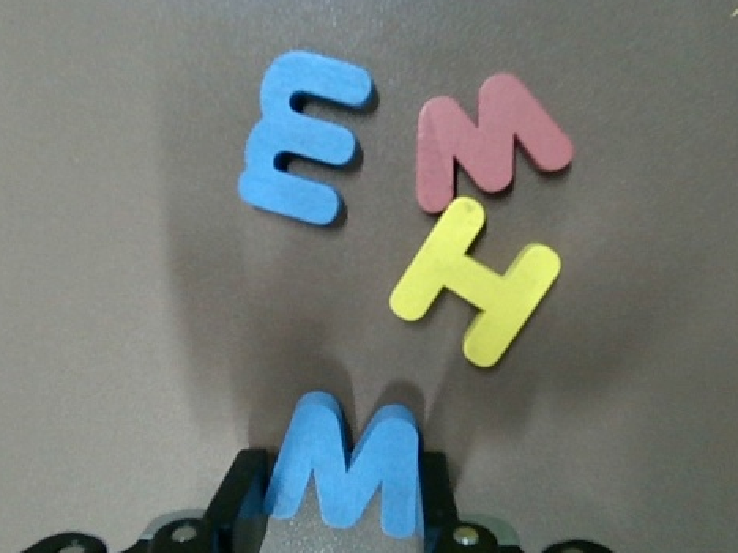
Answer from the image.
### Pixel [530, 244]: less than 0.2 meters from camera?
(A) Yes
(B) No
(A)

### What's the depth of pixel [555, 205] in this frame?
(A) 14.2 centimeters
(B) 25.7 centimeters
(A)

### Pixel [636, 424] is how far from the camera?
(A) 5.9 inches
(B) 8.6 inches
(A)

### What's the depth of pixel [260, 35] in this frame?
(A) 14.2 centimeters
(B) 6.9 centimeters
(A)

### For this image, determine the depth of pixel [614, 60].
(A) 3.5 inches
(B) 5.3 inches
(B)

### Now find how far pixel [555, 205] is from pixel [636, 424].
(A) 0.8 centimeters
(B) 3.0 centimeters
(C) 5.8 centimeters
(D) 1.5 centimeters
(C)

